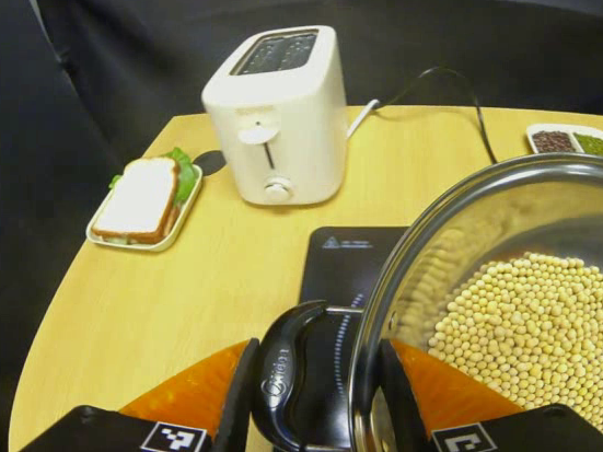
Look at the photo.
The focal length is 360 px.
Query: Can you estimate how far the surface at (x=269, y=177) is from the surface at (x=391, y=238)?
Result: 5.4 inches
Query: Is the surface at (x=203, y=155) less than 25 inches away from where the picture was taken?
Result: yes
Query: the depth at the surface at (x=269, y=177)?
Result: 13.2 inches
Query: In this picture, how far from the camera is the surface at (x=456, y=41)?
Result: 17.2 inches
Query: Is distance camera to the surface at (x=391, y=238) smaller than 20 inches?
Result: yes
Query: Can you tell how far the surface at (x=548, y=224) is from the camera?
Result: 7.2 inches
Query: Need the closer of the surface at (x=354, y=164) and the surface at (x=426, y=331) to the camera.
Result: the surface at (x=426, y=331)
